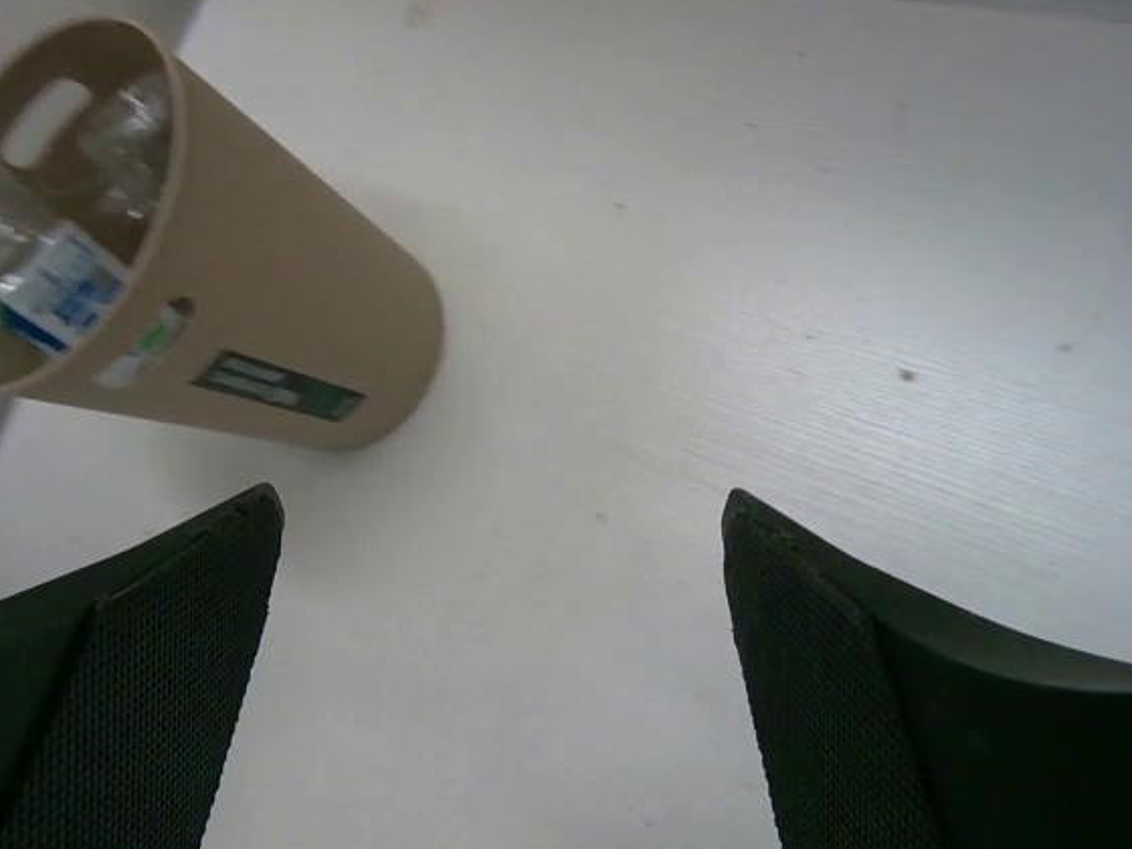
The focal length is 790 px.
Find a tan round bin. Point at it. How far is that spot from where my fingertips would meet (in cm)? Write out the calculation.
Where the fingertips would meet: at (498, 506), depth ≈ 14.9 cm
Tan round bin: at (310, 346), depth ≈ 43.0 cm
Forward = object depth - fingertip depth = 43.0 - 14.9 = 28.1 cm
Right of the fingertips ≈ -11.4 cm
Down from the fingertips ≈ -5.5 cm
Straight-line distance = sqrt(forward^2 + right^2 + down^2) = sqrt(28.1^2 + (-11.4)^2 + (-5.5)^2) = 30.8 cm
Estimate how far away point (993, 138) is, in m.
0.429
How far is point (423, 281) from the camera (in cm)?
54.1
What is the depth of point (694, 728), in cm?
42.9
